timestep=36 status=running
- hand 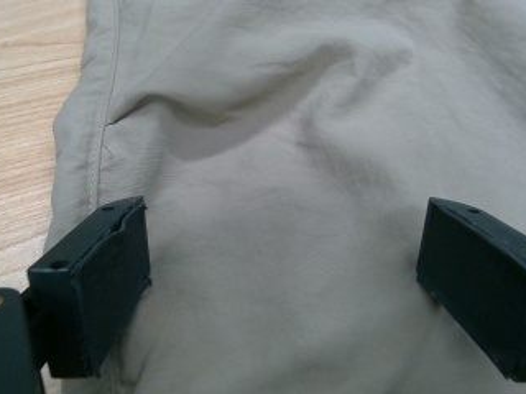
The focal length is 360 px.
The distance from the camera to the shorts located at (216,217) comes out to 10.4 cm.
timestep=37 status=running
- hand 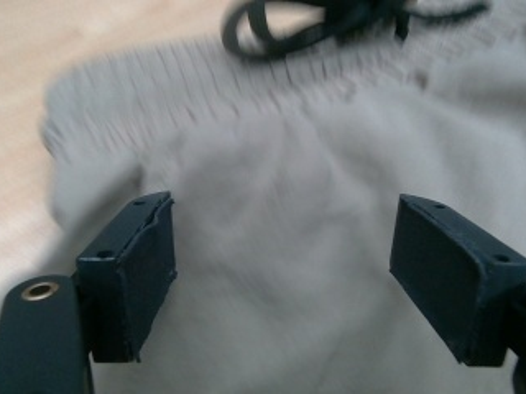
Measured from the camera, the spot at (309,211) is 11.9 cm away.
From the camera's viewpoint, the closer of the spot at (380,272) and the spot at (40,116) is the spot at (380,272).
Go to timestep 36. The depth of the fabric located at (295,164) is 11.9 cm.
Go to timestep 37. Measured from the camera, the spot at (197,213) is 11.6 cm away.
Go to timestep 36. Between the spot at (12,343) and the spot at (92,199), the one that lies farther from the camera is the spot at (92,199).
